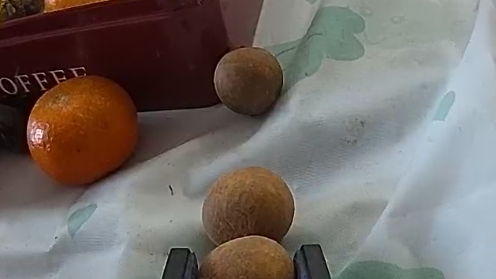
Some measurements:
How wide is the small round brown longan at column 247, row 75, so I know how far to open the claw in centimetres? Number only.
2.4
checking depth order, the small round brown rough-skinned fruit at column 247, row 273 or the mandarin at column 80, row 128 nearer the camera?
small round brown rough-skinned fruit
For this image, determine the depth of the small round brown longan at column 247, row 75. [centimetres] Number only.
16.5
